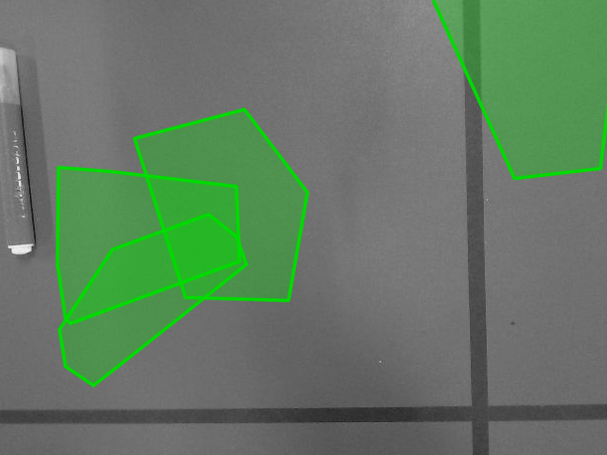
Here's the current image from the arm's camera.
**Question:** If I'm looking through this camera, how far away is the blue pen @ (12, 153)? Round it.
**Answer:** 12 in

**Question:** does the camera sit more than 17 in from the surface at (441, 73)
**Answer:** no

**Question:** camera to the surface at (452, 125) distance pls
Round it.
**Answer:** 11 in

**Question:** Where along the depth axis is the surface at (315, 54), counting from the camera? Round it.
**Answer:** 11 in

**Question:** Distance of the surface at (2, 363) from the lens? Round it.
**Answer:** 12 in

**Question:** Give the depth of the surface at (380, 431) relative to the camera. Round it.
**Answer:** 12 in

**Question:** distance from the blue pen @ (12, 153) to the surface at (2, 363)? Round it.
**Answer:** 6 in

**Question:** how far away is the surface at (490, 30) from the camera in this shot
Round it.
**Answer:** 11 in

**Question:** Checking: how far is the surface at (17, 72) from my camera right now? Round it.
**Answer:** 12 in

